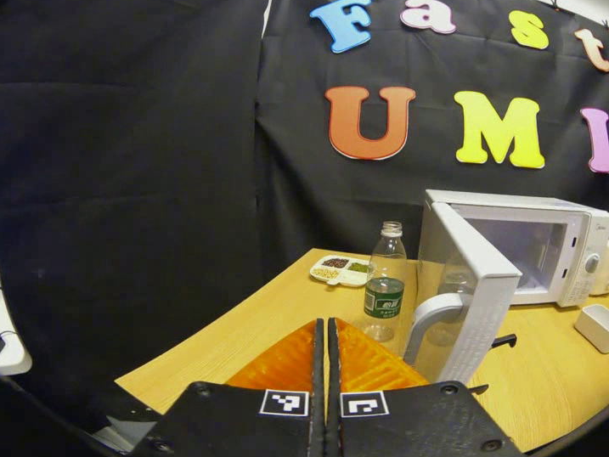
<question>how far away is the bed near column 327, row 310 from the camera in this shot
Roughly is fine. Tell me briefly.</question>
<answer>There isn't a bed in this view.</answer>
<question>Is it more than 80 millimetres from the camera to the door handle? Reply YES or NO.</question>
<answer>YES</answer>
<question>Locate the wooden table and estimate the distance from the camera (mm).</question>
<answer>column 269, row 325, 427 millimetres</answer>
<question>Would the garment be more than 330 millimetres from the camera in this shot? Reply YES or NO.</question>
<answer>I can't spot any garment.</answer>
